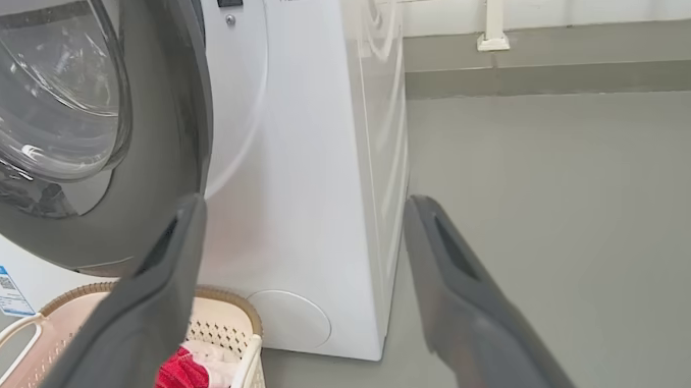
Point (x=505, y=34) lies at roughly 138.0 centimeters from the camera.
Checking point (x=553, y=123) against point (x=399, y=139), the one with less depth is point (x=399, y=139).
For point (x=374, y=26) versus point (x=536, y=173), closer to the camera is point (x=374, y=26).
